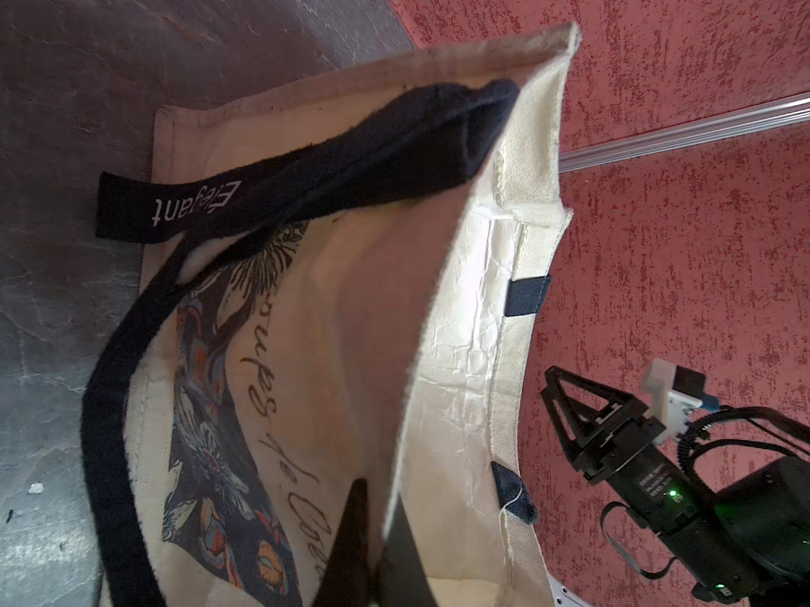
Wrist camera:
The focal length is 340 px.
TCP lateral offset to the bag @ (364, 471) = left: 0.1 inches
the bag distance from viewpoint = 3.6 inches
the bag offset above or below gripper aim (wrist camera) = up: 0.4 inches
